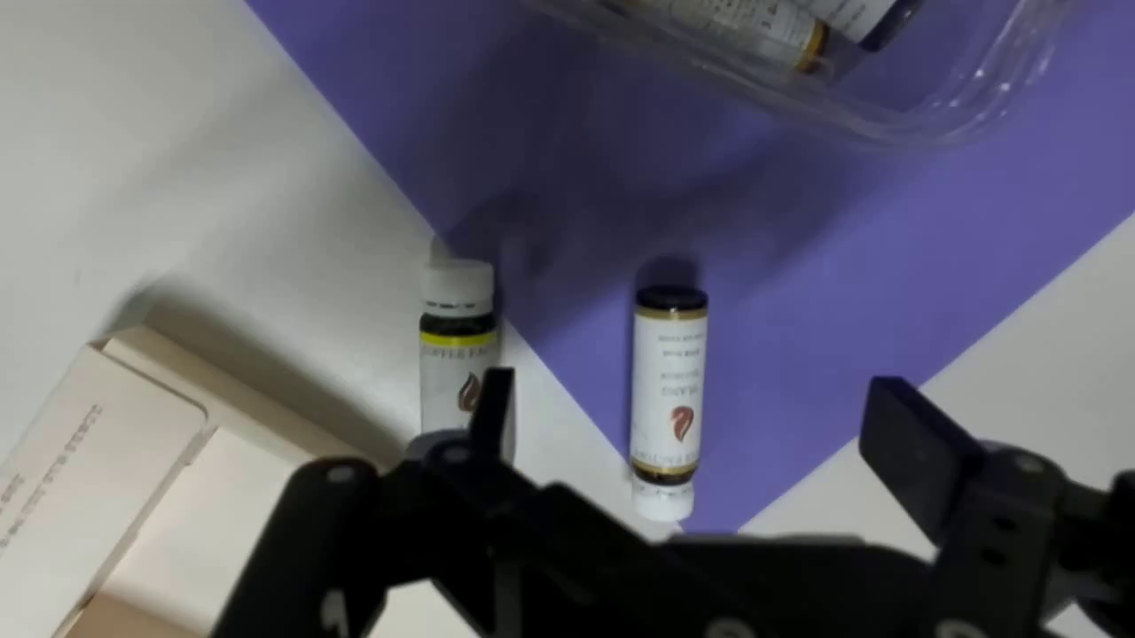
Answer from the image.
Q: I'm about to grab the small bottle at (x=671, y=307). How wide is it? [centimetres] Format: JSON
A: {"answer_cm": 2.3}
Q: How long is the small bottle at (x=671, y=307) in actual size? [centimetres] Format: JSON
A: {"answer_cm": 8.2}
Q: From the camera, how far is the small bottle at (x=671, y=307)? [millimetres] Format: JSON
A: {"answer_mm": 211}
